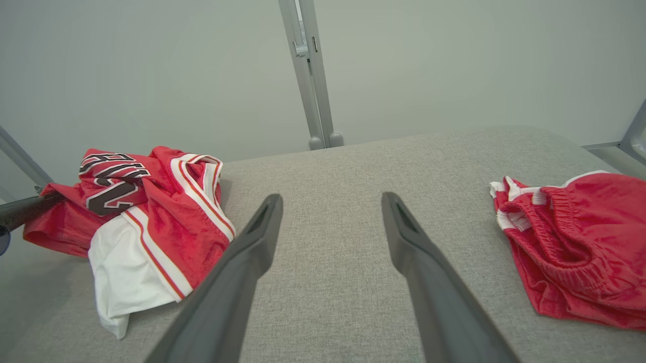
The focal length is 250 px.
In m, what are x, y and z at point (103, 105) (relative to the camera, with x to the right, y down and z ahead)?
(-0.604, -0.207, 0.662)

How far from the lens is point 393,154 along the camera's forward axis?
0.373m

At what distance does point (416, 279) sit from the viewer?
2.90 inches

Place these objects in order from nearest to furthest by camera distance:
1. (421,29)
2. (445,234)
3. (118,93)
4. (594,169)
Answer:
(445,234), (594,169), (421,29), (118,93)

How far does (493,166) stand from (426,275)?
30.9 centimetres

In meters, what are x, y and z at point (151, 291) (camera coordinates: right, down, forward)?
(-0.155, 0.101, 0.220)

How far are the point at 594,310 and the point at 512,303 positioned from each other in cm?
4.9

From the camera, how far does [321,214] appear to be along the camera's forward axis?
289 mm

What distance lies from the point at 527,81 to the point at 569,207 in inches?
22.85

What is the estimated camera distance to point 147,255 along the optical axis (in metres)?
0.231

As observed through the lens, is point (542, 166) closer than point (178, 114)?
Yes

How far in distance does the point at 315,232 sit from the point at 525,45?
0.683 meters

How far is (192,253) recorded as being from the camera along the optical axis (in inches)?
9.63

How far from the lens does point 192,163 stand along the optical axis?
303 mm

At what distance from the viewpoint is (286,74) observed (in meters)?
0.615

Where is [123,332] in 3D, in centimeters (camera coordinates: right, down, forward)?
(-17.5, 13.4, 20.9)

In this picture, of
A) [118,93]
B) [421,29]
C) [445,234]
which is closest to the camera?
[445,234]

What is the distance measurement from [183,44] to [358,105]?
0.450 meters

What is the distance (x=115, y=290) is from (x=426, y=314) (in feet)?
0.885

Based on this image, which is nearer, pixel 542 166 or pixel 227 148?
pixel 542 166

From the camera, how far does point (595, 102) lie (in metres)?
0.628

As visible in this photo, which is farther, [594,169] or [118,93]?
[118,93]

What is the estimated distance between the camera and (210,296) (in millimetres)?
64
